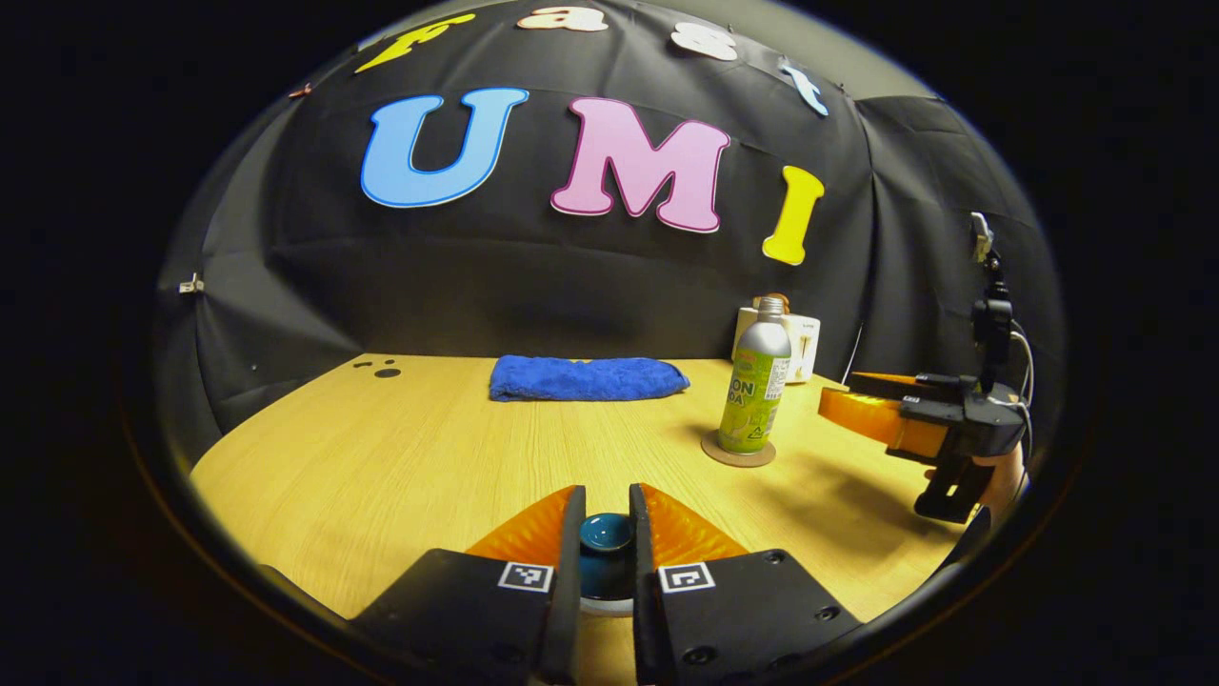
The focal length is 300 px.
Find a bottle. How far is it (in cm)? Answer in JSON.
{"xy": [764, 346], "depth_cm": 30.0}
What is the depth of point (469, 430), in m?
0.340
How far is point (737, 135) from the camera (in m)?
0.518
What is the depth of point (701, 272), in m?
0.657
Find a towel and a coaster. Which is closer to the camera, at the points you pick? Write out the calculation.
Towel: at (527, 377), depth ~ 50.1 cm
Coaster: at (743, 460), depth ~ 30.6 cm
Depths: 30.6 < 50.1
Closer to the camera: coaster
